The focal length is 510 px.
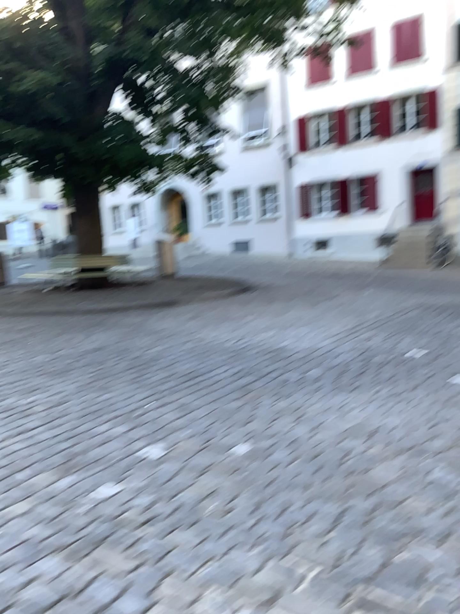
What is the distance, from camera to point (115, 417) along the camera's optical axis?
11.8ft

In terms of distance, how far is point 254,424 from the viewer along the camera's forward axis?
11.1 feet

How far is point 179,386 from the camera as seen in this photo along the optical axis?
429 centimetres

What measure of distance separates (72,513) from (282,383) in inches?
89.6

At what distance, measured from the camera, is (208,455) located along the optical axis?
293 cm

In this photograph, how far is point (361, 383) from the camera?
4.20 meters

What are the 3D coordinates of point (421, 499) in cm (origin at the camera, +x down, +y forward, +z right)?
(95, 245, 93)

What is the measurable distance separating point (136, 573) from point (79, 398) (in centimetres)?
226

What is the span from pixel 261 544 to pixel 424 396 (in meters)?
2.27

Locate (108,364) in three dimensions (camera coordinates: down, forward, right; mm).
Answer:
(620, 4926, -1169)

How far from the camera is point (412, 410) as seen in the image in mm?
3611

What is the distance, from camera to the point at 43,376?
4578 millimetres

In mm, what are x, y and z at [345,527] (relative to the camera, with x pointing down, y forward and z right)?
(982, 2207, 501)

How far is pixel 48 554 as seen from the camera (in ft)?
6.79

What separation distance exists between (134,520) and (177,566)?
39 centimetres

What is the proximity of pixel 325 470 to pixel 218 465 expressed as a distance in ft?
1.91

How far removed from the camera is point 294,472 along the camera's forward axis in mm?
2709

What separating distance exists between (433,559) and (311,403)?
6.05 ft
